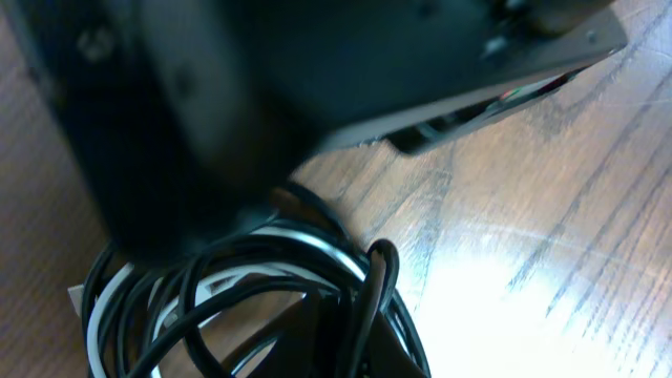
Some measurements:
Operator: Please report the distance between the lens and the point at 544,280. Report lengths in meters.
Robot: Approximately 0.157 meters.
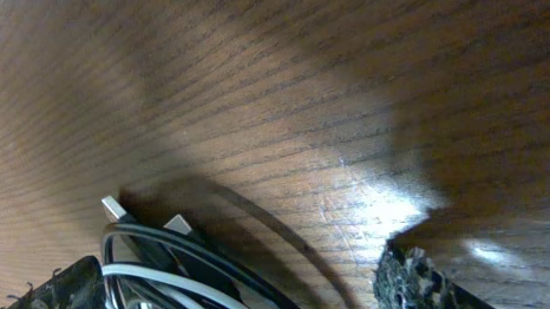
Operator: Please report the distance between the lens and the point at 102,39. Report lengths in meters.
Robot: Approximately 0.108 meters.
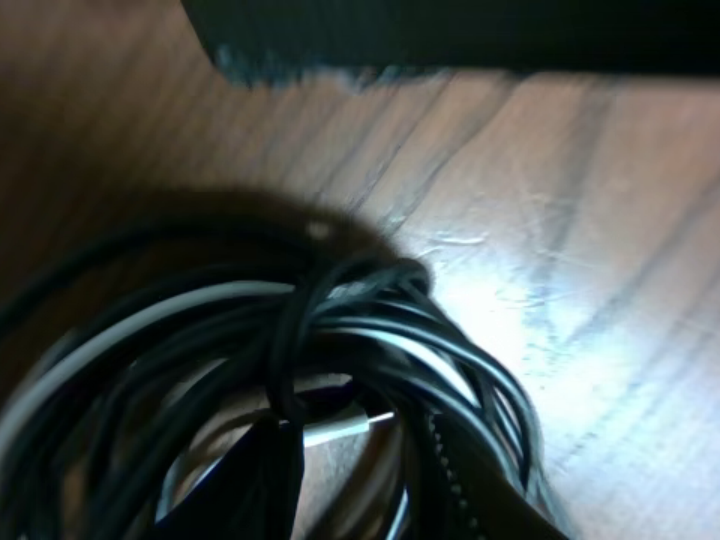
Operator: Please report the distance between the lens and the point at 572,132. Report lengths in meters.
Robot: Approximately 0.120 meters.
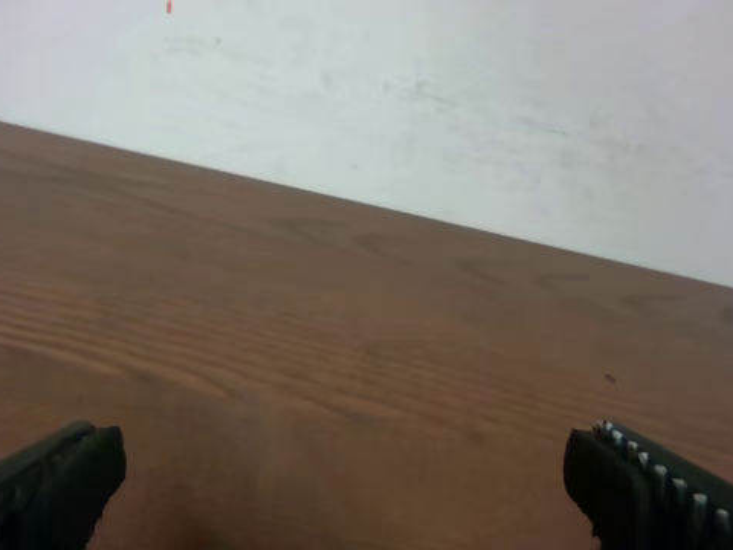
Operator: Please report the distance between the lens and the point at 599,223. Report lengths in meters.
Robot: Approximately 0.636 meters.
